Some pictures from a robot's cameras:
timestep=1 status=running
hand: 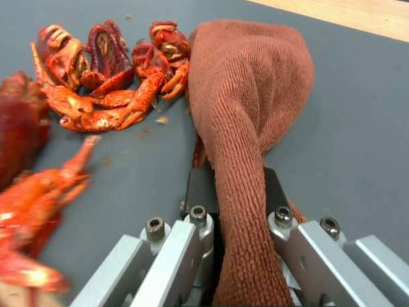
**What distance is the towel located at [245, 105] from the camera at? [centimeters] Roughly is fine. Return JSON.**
{"estimate_cm": 12}

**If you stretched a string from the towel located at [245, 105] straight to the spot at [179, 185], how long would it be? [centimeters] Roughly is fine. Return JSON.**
{"estimate_cm": 6}

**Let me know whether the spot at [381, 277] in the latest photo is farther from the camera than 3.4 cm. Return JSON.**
{"estimate": true}

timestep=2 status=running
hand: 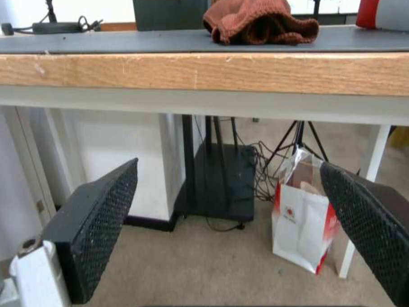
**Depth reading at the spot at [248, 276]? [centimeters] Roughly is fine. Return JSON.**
{"estimate_cm": 98}

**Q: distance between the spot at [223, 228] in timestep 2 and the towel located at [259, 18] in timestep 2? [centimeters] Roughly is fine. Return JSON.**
{"estimate_cm": 104}

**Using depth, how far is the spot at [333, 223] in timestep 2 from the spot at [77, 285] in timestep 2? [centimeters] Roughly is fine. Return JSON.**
{"estimate_cm": 102}

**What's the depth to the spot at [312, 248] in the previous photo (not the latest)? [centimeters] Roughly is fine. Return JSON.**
{"estimate_cm": 7}

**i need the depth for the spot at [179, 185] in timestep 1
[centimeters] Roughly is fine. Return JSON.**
{"estimate_cm": 15}

